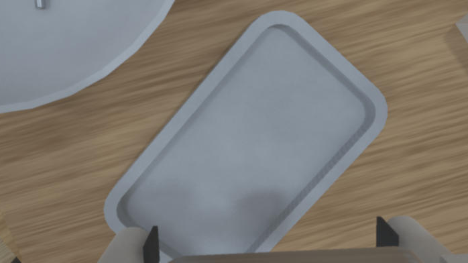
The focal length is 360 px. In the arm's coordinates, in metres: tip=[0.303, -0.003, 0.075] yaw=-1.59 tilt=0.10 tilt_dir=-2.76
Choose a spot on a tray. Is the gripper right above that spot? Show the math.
Tray: at (251, 144)
Going straight down, the gripper lands at: (247, 149)
Error right in the picture ≈ 0.003 m
Error up in the picture ≈ 0.003 m
Picture right, in the arm's axes = (cos(yaw), sin(yaw)) = (cos(-1.59), sin(-1.59)) = (-0.019, -1.000)
Picture up, in the arm's axes = (-sin(yaw), cos(yaw)) = (1.000, -0.019)
Move = error right · picture right + error up · picture up = 0.003 · (-0.019, -1.000) + 0.003 · (1.000, -0.019) = (0.003, -0.003) m
Goal = tip + move = (0.303, -0.003) + (0.003, -0.003) = (0.306, -0.006) m
Length of the move = √(0.003² + (-0.003)²) = 0.004 m
Lined up (within 0.02 m)? 0.004 < 0.02, so yes
